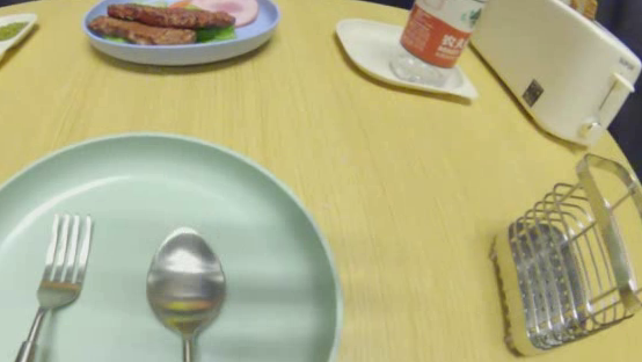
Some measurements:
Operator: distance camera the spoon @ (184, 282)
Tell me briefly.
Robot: 16.1 centimetres from the camera.
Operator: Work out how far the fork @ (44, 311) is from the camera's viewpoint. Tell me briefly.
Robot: About 13.0 centimetres.
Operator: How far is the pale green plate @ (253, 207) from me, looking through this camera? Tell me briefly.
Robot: About 20.6 centimetres.
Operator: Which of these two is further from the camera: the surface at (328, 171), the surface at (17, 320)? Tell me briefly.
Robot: The surface at (328, 171), by depth.
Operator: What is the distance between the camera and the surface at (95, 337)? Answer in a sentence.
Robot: The surface at (95, 337) sits about 13.8 centimetres away.
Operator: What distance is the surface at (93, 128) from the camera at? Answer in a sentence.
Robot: Its depth is about 23.7 centimetres.
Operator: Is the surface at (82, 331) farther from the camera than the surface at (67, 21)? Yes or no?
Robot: no
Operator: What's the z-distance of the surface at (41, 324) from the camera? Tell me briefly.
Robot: Approximately 12.3 centimetres.
